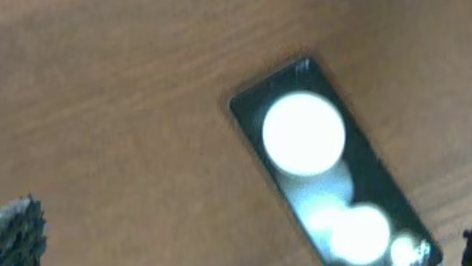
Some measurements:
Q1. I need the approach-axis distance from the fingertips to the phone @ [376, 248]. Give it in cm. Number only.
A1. 14.4

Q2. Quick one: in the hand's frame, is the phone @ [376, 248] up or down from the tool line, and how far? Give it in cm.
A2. down: 15.9

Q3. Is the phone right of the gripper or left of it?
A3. right

